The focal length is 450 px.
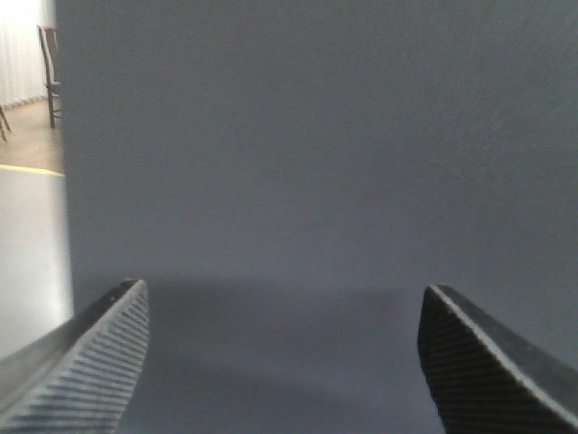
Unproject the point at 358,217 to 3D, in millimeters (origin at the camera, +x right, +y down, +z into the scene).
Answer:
(31, 7, 191)

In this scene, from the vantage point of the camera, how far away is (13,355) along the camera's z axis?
0.268 feet

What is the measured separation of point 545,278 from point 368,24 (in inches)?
4.30

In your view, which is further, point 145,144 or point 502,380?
point 145,144

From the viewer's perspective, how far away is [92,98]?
17.4 cm

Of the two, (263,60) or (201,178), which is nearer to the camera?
(263,60)

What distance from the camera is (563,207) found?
154 mm

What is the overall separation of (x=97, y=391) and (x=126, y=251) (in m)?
0.13

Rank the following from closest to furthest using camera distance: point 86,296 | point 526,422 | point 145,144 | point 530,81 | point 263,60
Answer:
point 526,422 → point 530,81 → point 263,60 → point 145,144 → point 86,296

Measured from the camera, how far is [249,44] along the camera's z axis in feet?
0.53

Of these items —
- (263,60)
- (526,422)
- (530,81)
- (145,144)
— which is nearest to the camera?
(526,422)

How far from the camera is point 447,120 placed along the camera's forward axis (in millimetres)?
159

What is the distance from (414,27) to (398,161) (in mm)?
51

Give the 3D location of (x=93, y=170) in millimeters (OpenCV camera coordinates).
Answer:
(-81, -13, 190)

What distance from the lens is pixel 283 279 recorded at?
219 mm

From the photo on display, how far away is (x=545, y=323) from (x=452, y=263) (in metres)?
0.04

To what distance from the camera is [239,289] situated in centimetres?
22.3

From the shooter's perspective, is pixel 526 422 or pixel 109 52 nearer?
pixel 526 422

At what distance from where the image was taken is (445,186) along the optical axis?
17.3cm

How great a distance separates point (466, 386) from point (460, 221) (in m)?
0.09

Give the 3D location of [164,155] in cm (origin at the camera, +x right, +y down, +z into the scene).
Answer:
(-5.4, -2.0, 19.8)

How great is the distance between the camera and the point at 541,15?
0.13m

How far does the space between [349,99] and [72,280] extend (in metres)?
0.15
